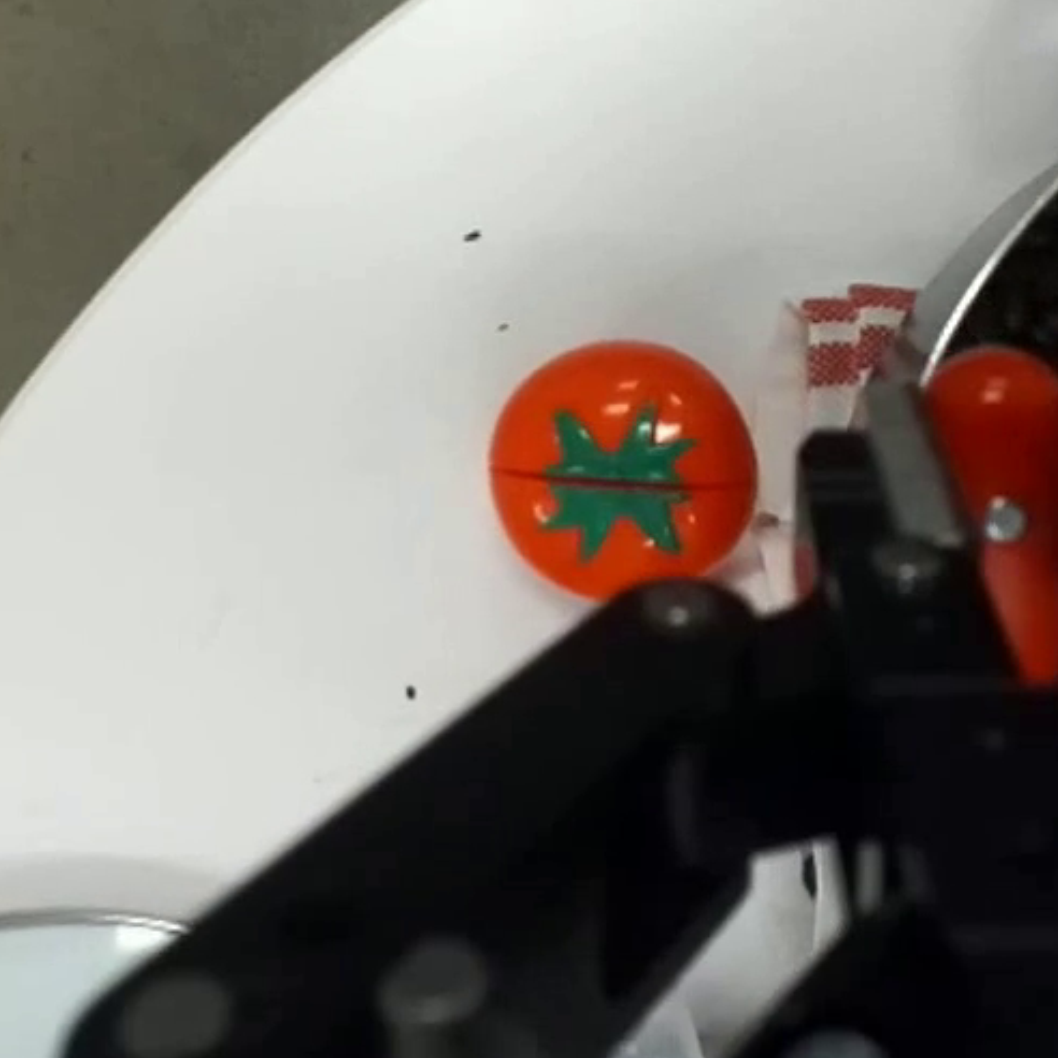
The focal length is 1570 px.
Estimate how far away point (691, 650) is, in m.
0.114
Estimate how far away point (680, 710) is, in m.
0.107
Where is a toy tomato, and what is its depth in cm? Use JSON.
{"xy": [618, 444], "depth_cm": 34.2}
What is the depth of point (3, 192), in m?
1.103
